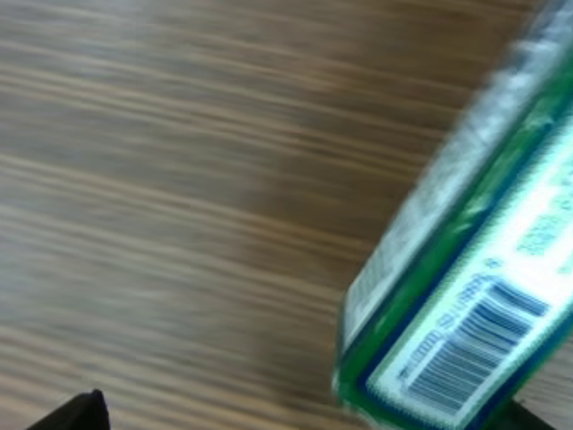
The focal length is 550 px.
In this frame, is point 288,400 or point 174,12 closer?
point 174,12

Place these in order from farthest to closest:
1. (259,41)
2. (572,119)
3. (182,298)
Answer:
1. (182,298)
2. (259,41)
3. (572,119)

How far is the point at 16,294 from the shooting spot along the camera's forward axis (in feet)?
0.451

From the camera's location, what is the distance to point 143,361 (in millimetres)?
136

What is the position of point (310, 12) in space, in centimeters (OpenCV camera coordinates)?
(0.4, -3.7, 10.1)

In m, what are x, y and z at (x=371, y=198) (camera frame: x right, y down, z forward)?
(0.017, -0.003, 0.111)

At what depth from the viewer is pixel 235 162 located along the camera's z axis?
0.375ft

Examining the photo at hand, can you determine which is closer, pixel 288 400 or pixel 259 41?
pixel 259 41

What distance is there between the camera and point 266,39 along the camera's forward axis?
0.105 meters

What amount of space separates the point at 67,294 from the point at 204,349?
36 millimetres

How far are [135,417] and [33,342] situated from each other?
0.106ft

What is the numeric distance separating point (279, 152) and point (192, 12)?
0.103 ft

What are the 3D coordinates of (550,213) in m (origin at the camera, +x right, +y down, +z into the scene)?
(0.033, 0.000, 0.069)

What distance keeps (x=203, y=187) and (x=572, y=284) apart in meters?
0.073

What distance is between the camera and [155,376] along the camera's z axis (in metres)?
0.137

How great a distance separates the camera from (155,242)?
12.4 cm

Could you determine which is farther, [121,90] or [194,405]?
[194,405]

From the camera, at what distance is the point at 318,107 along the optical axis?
0.351 feet

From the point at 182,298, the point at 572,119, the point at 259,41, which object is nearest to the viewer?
the point at 572,119

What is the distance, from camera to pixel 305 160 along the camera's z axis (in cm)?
11.1

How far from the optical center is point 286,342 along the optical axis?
0.414 feet

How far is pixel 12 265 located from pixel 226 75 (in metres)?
0.073

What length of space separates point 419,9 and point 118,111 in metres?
0.063
